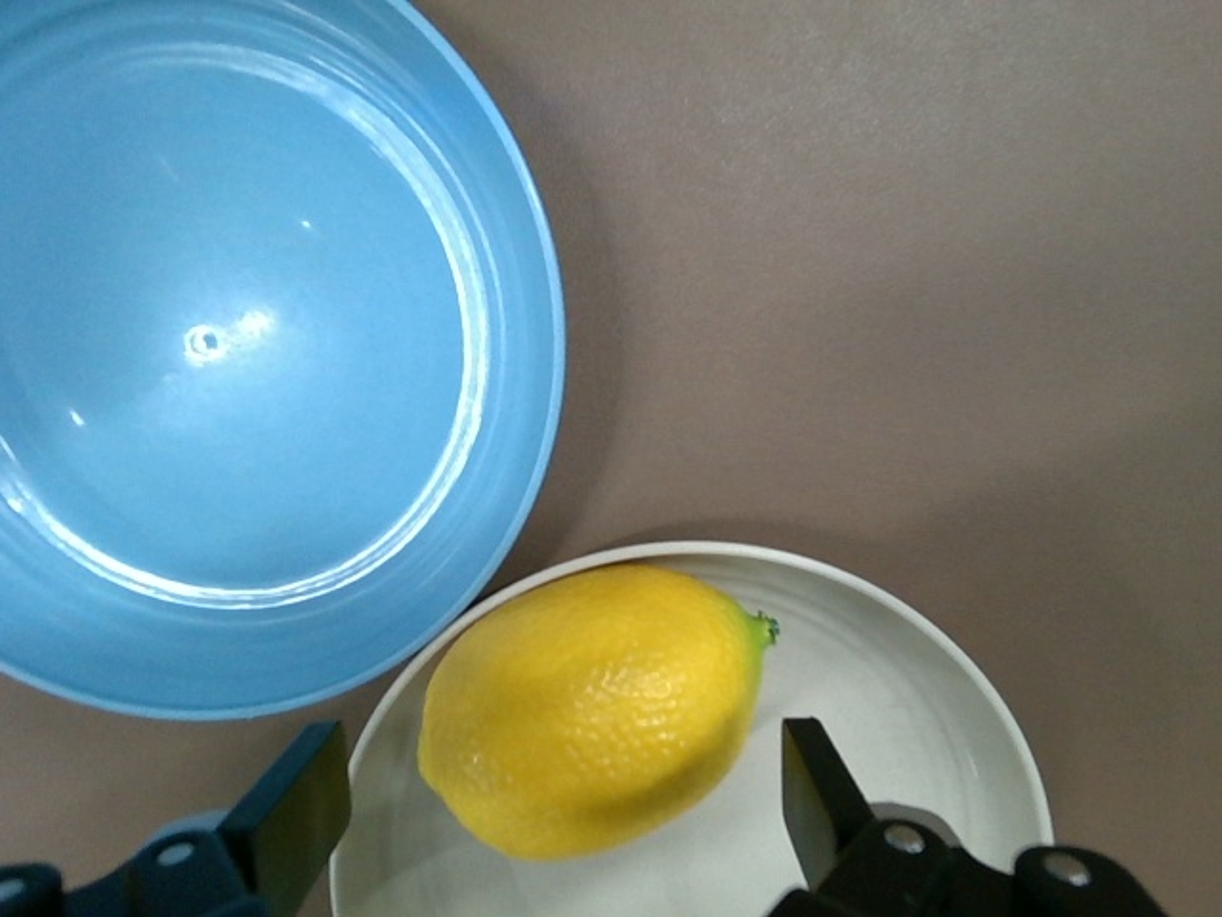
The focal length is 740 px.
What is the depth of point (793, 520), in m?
0.213
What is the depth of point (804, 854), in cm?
13.1
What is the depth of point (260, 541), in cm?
21.0
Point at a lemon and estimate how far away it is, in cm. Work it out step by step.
Position in the image: (587, 711)
Endpoints: (516, 854), (658, 569)
Span in the image = √((658 - 516)² + (854 - 569)²) = 318 px
Real span ≈ 7.1 cm
Distance = focal length · real span / span in the image = 740 · 7.1 / 318 = 16.5 cm
